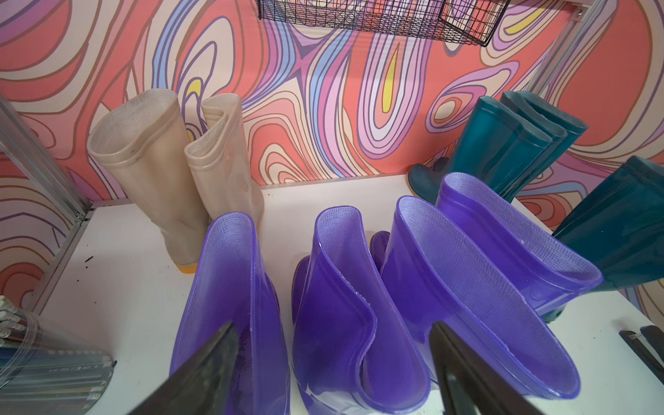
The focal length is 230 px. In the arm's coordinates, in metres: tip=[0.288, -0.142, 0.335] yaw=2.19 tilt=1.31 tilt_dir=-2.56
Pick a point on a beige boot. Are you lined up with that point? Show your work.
Beige boot: pixel (137, 141)
Going straight down, the gripper lands: below the image
Offset right in the image ~ -0.215 m
Offset up in the image ~ 0.200 m
Image right, in the arm's axes = (cos(yaw), sin(yaw)) = (cos(2.19), sin(2.19)) = (-0.580, 0.814)
Image up, in the arm's axes = (-sin(yaw), cos(yaw)) = (-0.814, -0.580)
Move = offset right * image right + offset up * image up = -0.215 * (-0.580, 0.814) + 0.200 * (-0.814, -0.580) = (-0.038, -0.291) m
Target = tip + move = (0.288, -0.142) + (-0.038, -0.291) = (0.250, -0.433) m
Distance to move = sqrt((-0.038)**2 + (-0.291)**2) = 0.293 m
Lined up (within 0.02 m)? 0.293 >= 0.02, so no
